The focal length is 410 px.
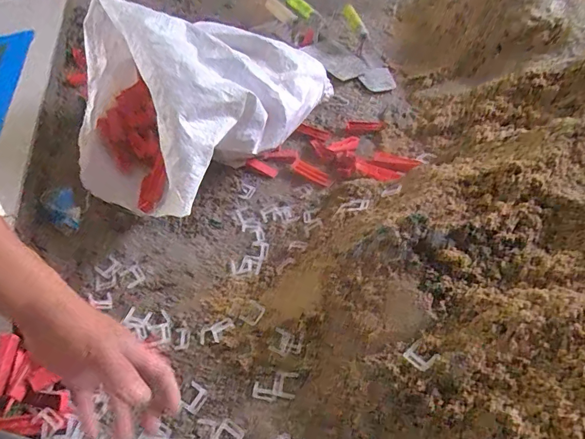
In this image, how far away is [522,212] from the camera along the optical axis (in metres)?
0.52

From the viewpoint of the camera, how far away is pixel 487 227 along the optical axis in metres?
0.51

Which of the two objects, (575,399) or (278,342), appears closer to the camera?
(575,399)

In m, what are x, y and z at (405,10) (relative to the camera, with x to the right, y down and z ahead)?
(0.274, -0.509, 0.988)

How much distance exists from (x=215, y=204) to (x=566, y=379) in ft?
1.77

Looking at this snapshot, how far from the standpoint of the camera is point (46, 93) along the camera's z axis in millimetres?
838

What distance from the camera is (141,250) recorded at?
66.1 centimetres

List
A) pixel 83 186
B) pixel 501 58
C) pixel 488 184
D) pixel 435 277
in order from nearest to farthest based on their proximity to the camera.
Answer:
pixel 435 277 < pixel 488 184 < pixel 83 186 < pixel 501 58

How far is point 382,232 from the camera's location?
518 mm

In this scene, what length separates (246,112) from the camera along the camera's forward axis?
0.59 meters

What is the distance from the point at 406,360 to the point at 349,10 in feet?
2.62

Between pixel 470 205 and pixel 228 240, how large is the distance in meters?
0.37

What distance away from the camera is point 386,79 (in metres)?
0.92

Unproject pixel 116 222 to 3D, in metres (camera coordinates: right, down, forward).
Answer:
(-0.298, 0.006, 0.689)

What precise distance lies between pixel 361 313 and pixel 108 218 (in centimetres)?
45.9

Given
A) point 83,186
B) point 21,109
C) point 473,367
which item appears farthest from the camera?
point 21,109

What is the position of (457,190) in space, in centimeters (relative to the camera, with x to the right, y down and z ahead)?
(22.4, -3.9, 55.4)

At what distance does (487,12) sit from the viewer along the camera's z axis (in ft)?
2.75

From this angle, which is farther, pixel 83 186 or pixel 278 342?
pixel 83 186

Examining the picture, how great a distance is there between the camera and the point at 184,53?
56.2cm

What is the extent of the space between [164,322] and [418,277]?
1.168ft

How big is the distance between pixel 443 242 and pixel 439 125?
391mm

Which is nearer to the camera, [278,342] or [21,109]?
[278,342]
